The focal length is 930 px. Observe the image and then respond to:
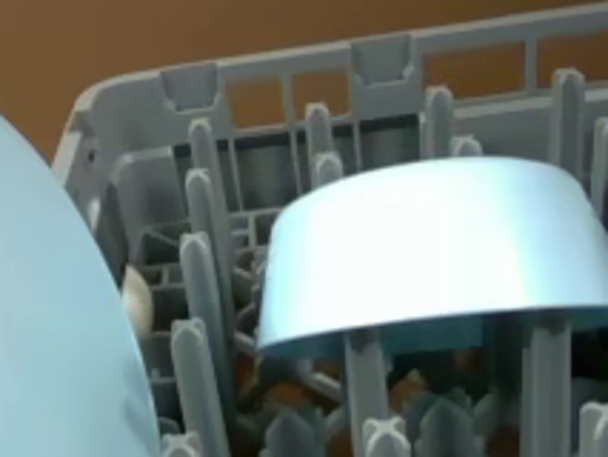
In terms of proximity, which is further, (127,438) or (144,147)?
(144,147)

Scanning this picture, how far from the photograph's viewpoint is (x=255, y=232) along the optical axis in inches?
18.38

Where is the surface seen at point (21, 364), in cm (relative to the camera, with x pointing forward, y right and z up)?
(23.1, -7.2, -3.5)

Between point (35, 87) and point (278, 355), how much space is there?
37.1cm

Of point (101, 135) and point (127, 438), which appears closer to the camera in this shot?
point (127, 438)

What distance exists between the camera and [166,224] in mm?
466

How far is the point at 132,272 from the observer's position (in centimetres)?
42.4

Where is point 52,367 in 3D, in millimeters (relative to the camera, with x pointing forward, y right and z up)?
(247, -68, -38)

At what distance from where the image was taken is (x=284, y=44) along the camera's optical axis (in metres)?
0.608

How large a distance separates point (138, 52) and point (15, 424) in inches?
16.29

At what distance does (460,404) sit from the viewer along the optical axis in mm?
347

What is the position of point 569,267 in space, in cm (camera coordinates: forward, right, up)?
(27.4, 6.9, -1.0)

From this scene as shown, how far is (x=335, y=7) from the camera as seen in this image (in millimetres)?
601

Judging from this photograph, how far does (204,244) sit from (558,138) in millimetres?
182

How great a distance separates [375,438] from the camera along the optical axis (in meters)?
0.249

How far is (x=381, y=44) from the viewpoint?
0.462 meters

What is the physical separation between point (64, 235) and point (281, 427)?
0.106m

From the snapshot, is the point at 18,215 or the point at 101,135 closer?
the point at 18,215

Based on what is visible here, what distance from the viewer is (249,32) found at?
60.1 centimetres

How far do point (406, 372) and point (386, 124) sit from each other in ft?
0.510

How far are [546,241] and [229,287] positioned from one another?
166 millimetres
